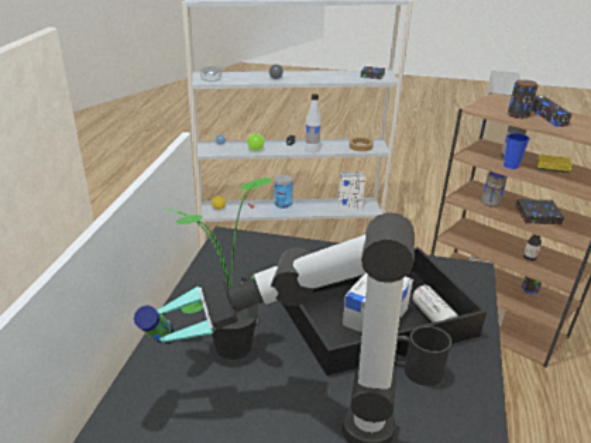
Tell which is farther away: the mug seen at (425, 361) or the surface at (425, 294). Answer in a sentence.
Of the mug seen at (425, 361) and the surface at (425, 294), the more remote from the camera is the surface at (425, 294).

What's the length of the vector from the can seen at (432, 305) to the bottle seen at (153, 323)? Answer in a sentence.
The 3D distance between the can seen at (432, 305) and the bottle seen at (153, 323) comes to 0.70 m.

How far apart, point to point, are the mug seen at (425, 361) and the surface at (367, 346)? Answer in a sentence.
The direct distance between the mug seen at (425, 361) and the surface at (367, 346) works out to 0.28 m.

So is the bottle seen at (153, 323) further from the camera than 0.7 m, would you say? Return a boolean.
true

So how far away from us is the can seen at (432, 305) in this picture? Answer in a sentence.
The can seen at (432, 305) is at a depth of 1.44 m.

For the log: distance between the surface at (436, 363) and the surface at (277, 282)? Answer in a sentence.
The distance from the surface at (436, 363) to the surface at (277, 282) is 0.41 m.

